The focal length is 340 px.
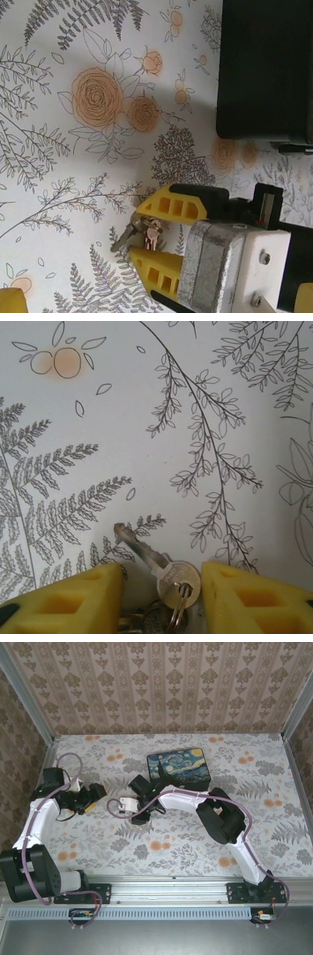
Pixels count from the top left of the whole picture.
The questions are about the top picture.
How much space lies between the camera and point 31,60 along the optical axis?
20.4 centimetres

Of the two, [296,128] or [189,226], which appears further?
[189,226]

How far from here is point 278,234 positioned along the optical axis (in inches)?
6.45

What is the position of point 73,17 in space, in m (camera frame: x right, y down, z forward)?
(-0.052, -0.087, 0.219)

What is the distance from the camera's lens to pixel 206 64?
1.004 ft

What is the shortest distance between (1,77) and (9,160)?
0.153ft

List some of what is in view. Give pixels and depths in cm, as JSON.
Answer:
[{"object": "key", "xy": [130, 234], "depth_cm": 25.8}]

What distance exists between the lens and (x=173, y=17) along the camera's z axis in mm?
276

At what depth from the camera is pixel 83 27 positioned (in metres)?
0.225

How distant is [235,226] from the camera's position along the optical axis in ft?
0.534

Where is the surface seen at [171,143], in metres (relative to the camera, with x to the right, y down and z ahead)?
(0.012, -0.011, 0.284)

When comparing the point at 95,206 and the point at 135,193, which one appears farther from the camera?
the point at 135,193

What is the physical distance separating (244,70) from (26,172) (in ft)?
0.645

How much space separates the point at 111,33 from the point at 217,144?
0.142 metres

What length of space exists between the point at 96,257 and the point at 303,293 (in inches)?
7.01

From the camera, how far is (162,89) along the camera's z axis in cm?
27.3

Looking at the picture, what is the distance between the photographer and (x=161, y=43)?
0.270 m

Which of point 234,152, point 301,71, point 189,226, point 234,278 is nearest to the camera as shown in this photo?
point 234,278
